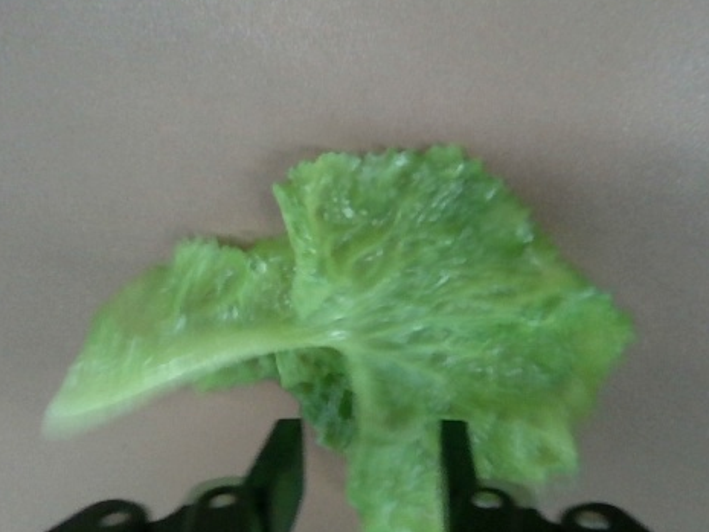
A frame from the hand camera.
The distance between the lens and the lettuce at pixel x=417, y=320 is 16.1 cm.
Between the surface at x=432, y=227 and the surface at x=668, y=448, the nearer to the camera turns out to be the surface at x=432, y=227.
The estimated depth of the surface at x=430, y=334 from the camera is 16.2 cm.
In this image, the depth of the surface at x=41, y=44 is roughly 17.6 cm.
